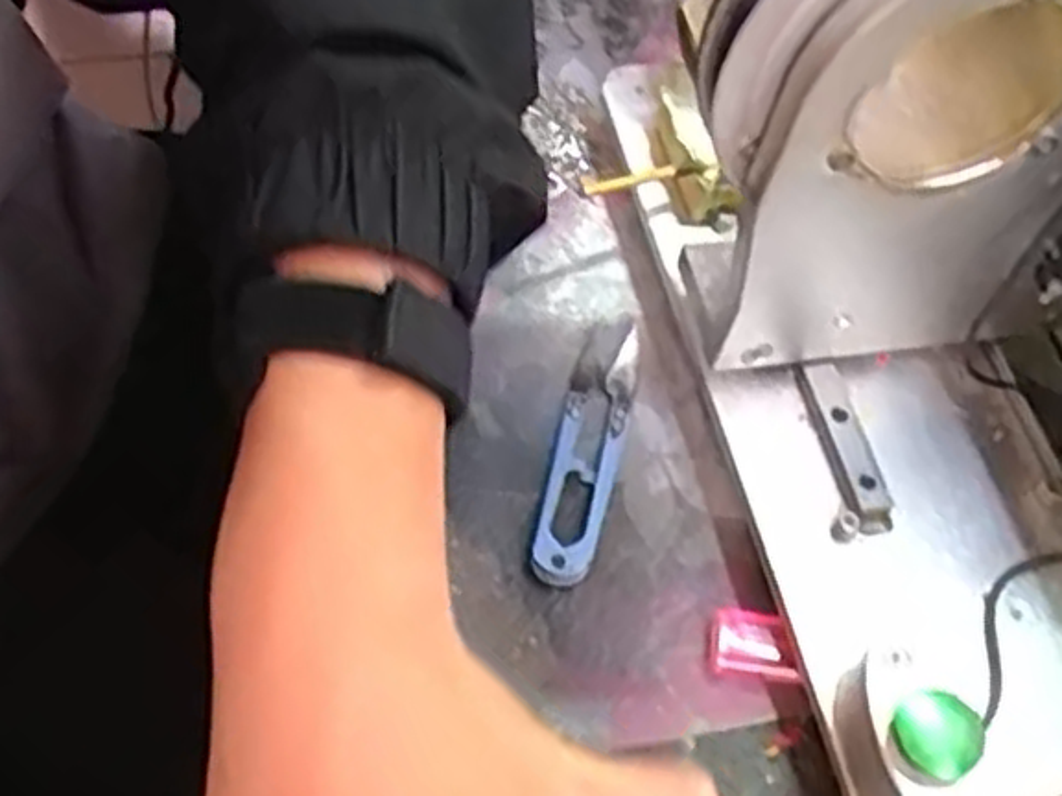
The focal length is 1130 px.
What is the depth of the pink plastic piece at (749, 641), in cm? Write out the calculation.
Endpoints: (707, 656), (794, 656)
True size ≈ 2.7 cm
Size in the image = 794 − 707 = 87 px
Depth = focal length × true size / size in the image = 1130 × 2.7 / 87 = 35.1 cm
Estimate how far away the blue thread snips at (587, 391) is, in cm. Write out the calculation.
Endpoints: (620, 317), (554, 588)
True size ≈ 9.4 cm
Size in the image = √((620 − 554)² + (588 − 317)²) = 279 px
Depth = focal length × true size / size in the image = 1130 × 9.4 / 279 = 38.1 cm
